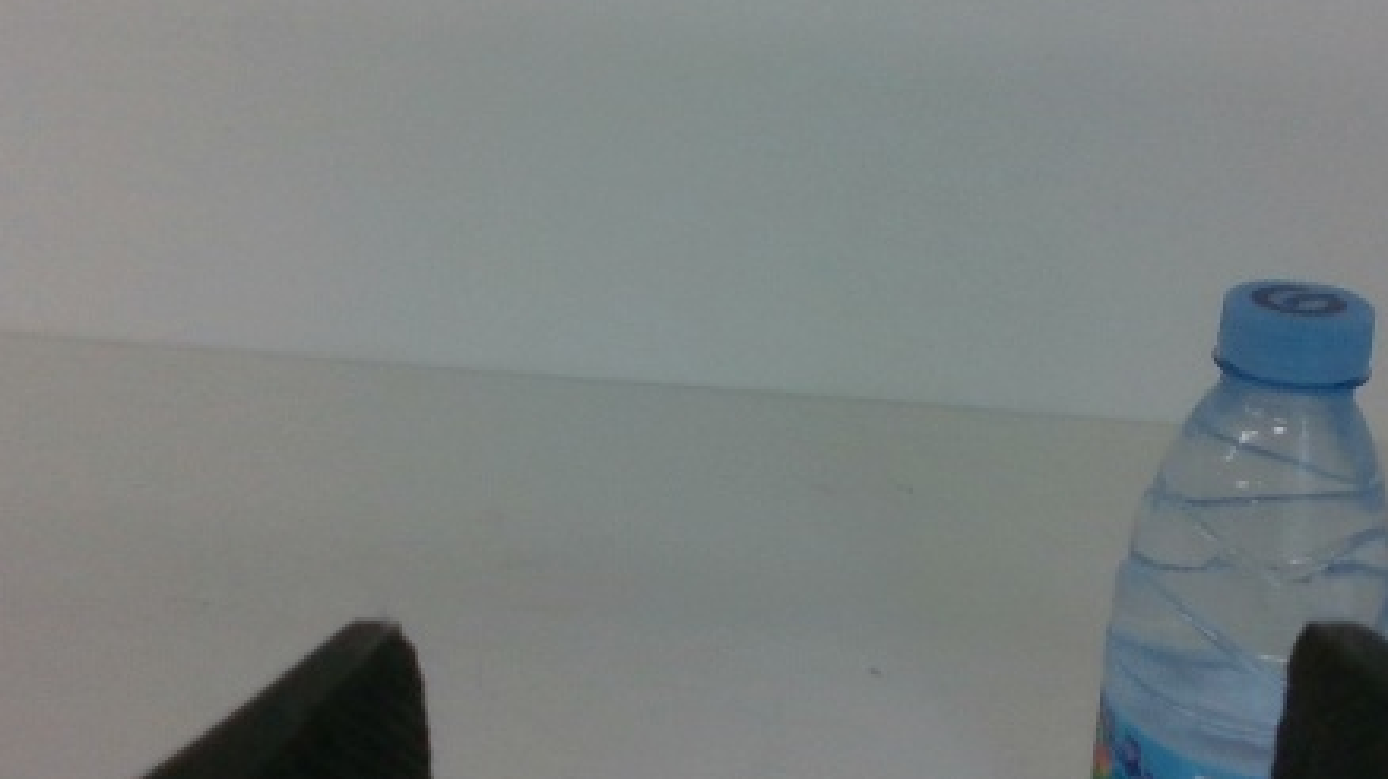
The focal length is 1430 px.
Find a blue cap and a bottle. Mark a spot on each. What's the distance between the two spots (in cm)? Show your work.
Blue cap: at (1297, 334), depth: about 30.3 cm
Bottle: at (1262, 536), depth: about 31.2 cm
Difference in the image plane: about 4.4 cm
Depth difference = 31.2 - 30.3 = 0.9 cm
Distance = sqrt(difference in the image plane^2 + depth difference^2) = sqrt(4.4^2 + 0.9^2) = 4.5 cm
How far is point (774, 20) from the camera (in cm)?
61.1
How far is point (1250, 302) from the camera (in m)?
0.312
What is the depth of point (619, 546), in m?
0.530
